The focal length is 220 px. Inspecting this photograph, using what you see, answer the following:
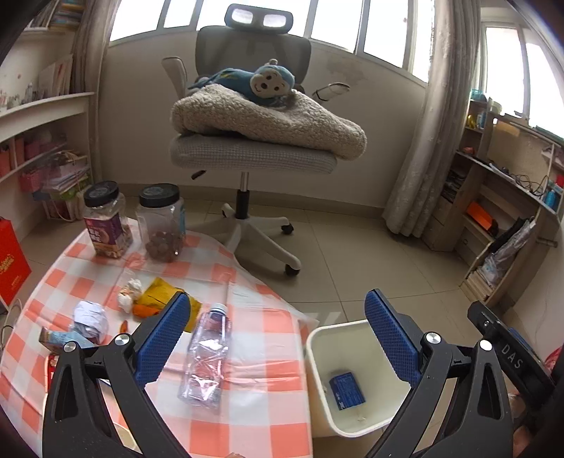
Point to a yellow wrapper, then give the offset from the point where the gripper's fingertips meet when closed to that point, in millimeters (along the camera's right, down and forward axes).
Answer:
[159, 292], offset (-225, 78, 227)

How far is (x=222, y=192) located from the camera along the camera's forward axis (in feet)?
4.282

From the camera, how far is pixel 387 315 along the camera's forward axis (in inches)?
3.34

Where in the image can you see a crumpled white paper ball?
(91, 317)

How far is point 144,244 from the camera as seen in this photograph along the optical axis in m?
0.437

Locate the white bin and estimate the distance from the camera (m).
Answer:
(317, 338), 0.376 m

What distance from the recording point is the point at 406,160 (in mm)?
1123

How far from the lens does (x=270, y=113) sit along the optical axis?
0.468m

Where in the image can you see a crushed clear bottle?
[208,356]

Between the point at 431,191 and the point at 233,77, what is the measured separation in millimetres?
1278

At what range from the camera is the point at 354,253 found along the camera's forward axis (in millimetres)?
1081

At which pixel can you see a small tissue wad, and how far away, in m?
(129, 294), 0.324 m

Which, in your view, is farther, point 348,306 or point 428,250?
point 428,250

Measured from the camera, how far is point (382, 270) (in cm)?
99.6

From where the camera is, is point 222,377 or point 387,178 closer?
point 222,377

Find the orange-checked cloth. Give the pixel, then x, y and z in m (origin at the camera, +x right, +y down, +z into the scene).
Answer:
[247, 416], at (-0.043, 0.258, 0.223)

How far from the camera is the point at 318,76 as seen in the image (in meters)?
0.982

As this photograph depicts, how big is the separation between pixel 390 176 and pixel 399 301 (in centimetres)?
90.6

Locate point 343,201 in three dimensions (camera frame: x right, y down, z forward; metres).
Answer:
(0.452, -0.216, 1.430)

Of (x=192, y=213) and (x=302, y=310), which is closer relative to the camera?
(x=302, y=310)

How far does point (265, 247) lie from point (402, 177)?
0.986m

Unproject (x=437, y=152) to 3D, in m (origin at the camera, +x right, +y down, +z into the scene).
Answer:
(0.941, -0.480, 0.960)

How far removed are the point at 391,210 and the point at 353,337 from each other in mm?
1119
